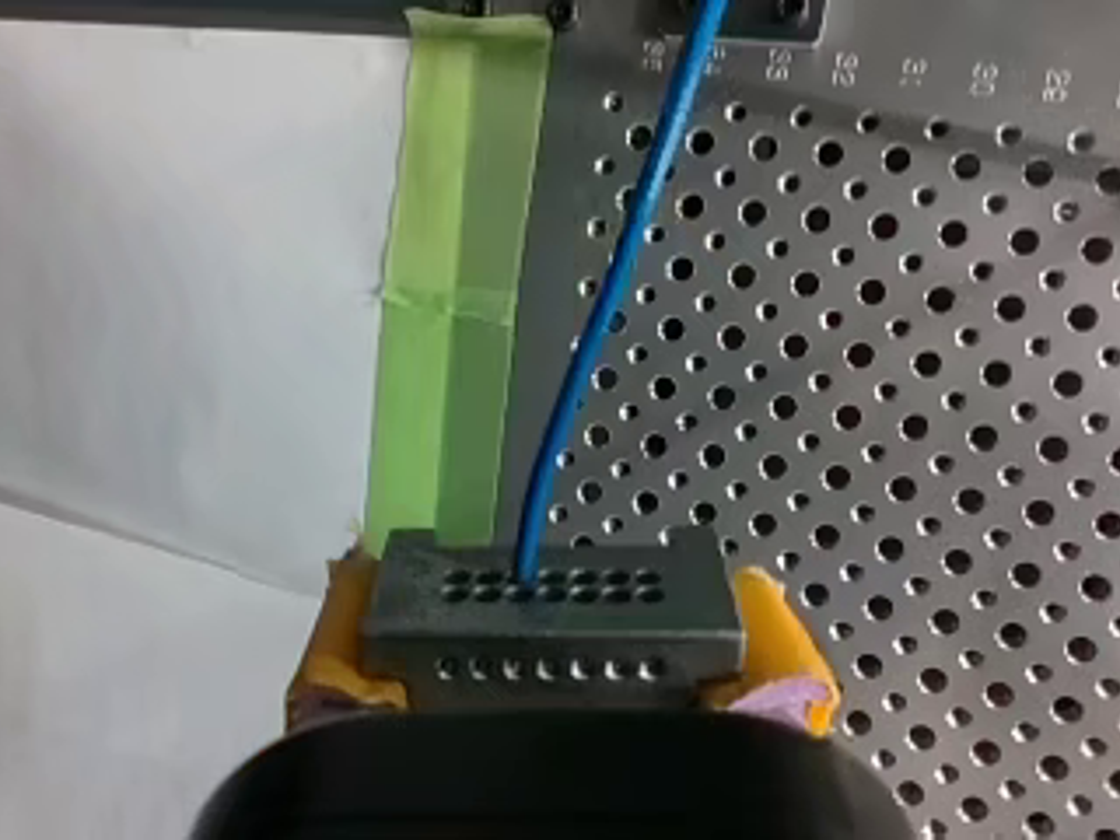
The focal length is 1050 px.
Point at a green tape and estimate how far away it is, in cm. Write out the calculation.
Location: (477, 68)
Endpoints: (385, 278), (517, 291)
Size in pixels = √((517 − 385)² + (291 − 278)²) = 133 px
Real size ≈ 4.9 cm
Distance from the camera = focal length × real size ÷ size in pixels = 1050 × 4.9 ÷ 133 = 38.7 cm
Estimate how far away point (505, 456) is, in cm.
37.4
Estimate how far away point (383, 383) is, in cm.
38.3
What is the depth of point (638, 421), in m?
0.357
